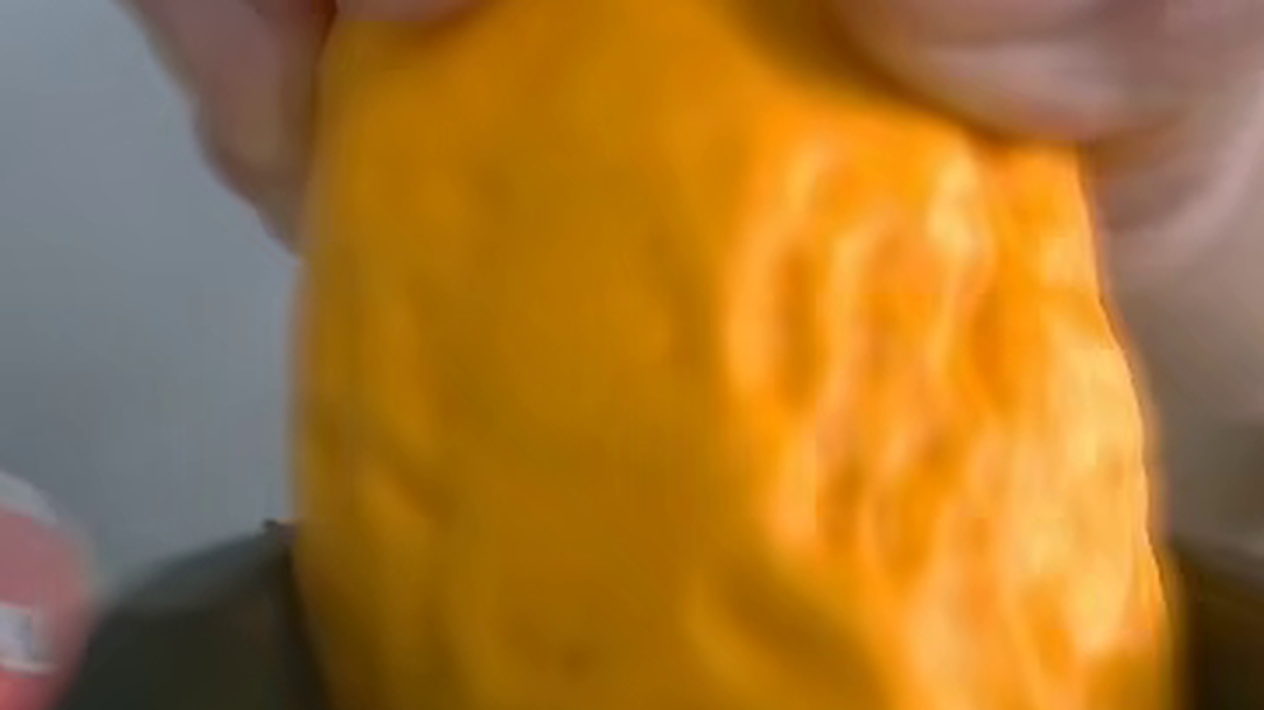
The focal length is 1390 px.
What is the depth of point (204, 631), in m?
0.077
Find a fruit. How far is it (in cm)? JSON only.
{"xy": [726, 557], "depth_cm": 6.9}
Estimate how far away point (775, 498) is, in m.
0.069
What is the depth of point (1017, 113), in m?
0.078
